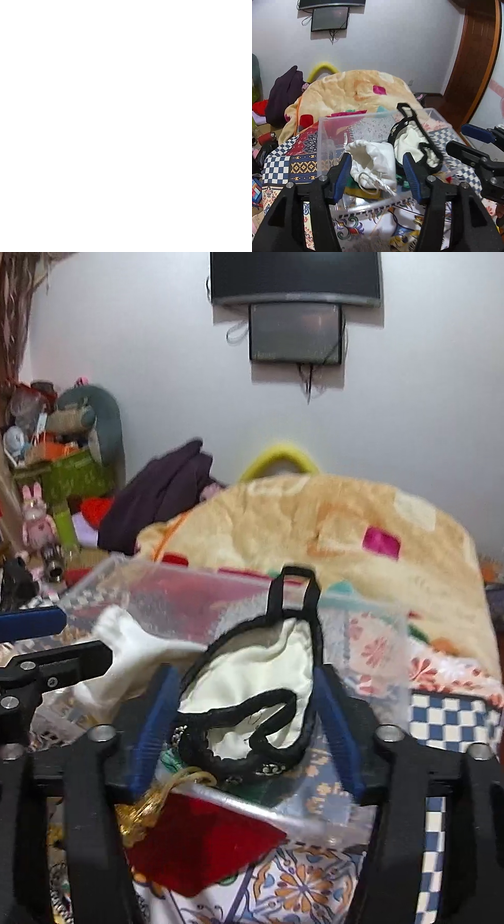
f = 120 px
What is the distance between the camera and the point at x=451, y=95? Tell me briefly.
Maybe 6.3 ft.

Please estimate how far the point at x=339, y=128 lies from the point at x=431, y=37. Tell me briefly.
Best guess: 6.4 ft.

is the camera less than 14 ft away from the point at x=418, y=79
Yep.

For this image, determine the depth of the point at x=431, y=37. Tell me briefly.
That's 4.3 ft.

